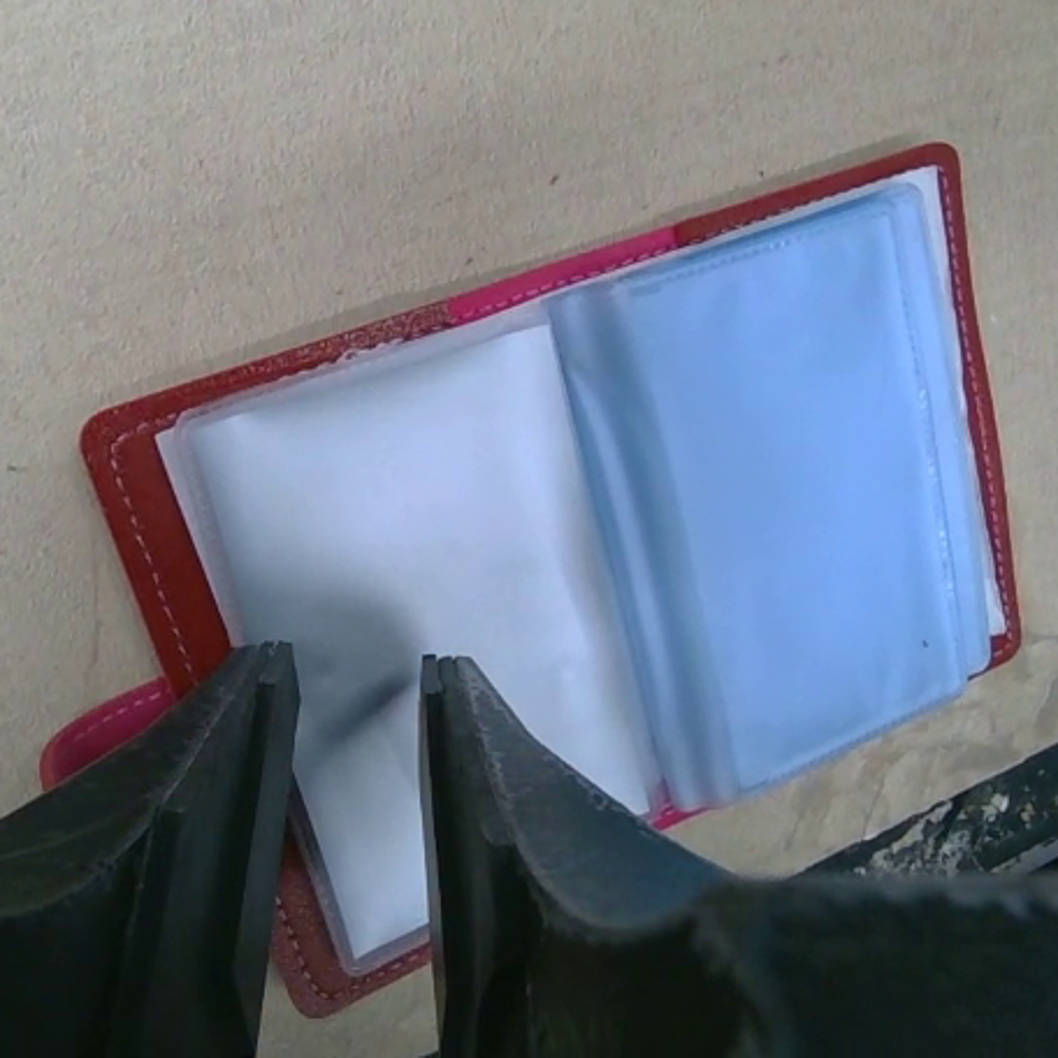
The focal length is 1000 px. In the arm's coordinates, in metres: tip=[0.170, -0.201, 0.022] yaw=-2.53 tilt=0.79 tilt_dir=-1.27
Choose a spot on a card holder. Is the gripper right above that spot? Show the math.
Card holder: at (128, 430)
Spot straight below the gripper: (342, 662)
Error right in the image ≈ -0.031 m
Error up in the image ≈ 0.035 m
Image right, in the arm's axes = (cos(yaw), sin(yaw)) = (cos(-2.53), sin(-2.53)) = (-0.819, -0.574)
Image up, in the arm's axes = (-sin(yaw), cos(yaw)) = (0.574, -0.819)
Move = error right * image right + error up * image up = -0.031 * (-0.819, -0.574) + 0.035 * (0.574, -0.819) = (0.045, -0.011) m
New position = tip + move = (0.170, -0.201) + (0.045, -0.011) = (0.215, -0.212) m
Length of the move = sqrt(0.045^2 + (-0.011)^2) = 0.046 m
Lined up (within 0.02 m)? 0.046 >= 0.02, so no
